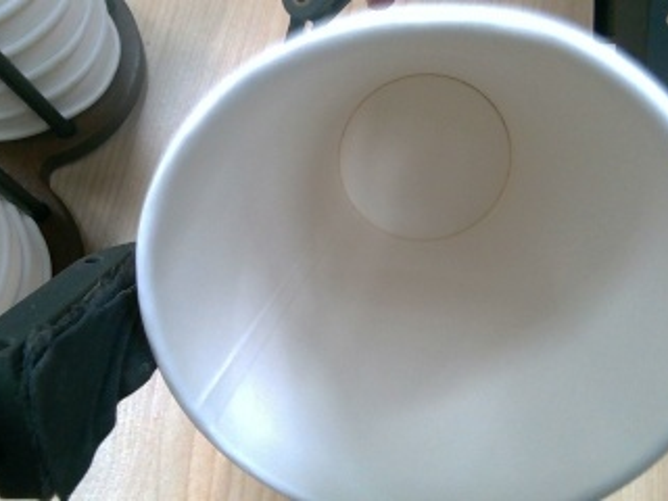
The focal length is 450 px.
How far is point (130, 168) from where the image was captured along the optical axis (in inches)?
7.97

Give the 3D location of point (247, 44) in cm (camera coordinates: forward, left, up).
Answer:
(22.7, 4.4, 10.3)

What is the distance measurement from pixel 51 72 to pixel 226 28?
0.093 metres

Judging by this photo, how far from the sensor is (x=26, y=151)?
0.607ft

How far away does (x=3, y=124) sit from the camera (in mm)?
174

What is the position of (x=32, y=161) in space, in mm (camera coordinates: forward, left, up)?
(185, 124, 37)

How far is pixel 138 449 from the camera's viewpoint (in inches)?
6.92

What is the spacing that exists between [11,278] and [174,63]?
12.5 centimetres

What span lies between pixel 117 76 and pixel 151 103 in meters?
0.018

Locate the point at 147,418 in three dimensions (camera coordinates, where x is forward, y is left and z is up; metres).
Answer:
(0.179, 0.074, -0.067)

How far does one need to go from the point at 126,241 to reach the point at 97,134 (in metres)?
0.048

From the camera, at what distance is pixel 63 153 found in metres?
0.190

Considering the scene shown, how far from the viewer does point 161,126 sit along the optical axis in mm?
209

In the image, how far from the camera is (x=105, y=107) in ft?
0.641

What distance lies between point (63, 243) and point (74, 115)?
2.18 inches

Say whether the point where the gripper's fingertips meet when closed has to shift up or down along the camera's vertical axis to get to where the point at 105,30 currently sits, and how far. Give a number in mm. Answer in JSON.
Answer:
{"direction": "up", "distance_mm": 92}

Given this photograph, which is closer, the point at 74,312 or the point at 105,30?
the point at 74,312

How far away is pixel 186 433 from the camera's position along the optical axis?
0.180 meters

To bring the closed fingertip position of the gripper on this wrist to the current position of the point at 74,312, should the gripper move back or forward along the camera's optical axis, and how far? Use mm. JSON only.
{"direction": "back", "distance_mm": 54}

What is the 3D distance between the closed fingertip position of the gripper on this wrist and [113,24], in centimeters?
17.4

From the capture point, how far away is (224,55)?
0.223 m

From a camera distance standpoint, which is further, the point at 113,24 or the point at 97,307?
the point at 113,24

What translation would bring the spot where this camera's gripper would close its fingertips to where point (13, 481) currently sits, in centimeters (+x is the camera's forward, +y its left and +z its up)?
(-5.9, 4.7, -2.5)

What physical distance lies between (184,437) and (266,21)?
0.200 metres
